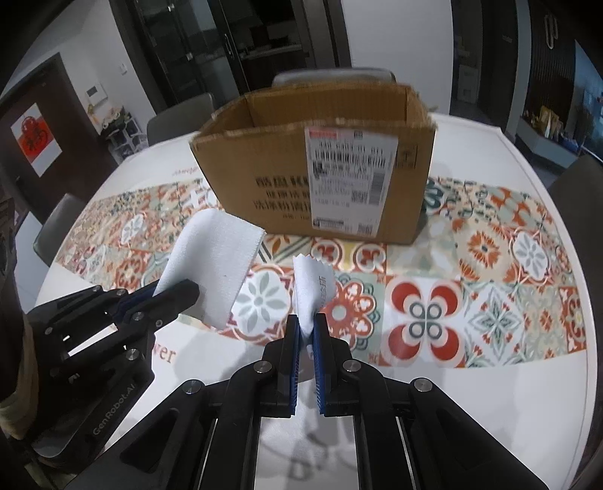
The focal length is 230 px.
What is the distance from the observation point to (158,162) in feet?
1.906

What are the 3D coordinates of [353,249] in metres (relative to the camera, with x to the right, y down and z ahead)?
(0.057, -0.012, 0.269)

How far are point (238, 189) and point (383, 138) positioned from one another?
159 millimetres

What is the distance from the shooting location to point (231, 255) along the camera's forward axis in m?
0.146

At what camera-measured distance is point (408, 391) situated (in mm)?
63

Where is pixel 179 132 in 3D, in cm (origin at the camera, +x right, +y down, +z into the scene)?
(-46.4, -47.4, 67.7)

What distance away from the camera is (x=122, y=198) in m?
0.512

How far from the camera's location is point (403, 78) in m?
0.912

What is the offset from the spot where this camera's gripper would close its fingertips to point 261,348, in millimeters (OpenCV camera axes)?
(-46, 54, 94)

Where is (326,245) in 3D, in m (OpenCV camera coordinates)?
(0.026, -0.017, 0.279)

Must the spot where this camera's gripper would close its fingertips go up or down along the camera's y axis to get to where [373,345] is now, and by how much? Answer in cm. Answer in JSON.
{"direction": "down", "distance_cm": 4.6}

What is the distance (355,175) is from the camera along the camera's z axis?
190 mm

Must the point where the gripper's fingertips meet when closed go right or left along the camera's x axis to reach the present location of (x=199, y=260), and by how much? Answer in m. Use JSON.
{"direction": "left", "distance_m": 0.069}

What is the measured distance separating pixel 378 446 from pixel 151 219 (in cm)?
50.8

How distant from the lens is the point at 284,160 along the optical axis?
0.637 ft

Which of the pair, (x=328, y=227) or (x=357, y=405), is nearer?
(x=357, y=405)

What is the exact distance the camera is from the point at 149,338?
8.9cm

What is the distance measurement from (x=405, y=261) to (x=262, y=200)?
0.569 ft

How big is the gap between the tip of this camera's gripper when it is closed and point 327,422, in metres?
0.120

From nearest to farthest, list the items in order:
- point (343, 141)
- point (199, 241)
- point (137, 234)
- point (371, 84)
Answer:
1. point (199, 241)
2. point (343, 141)
3. point (371, 84)
4. point (137, 234)

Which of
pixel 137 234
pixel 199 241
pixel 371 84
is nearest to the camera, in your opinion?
pixel 199 241

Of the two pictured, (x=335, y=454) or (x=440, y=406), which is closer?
(x=440, y=406)

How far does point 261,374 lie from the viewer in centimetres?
7.2

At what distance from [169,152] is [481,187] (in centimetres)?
82.9

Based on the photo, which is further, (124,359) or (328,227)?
(328,227)

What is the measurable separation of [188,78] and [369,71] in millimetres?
1564

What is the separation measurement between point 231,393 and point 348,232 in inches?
8.81
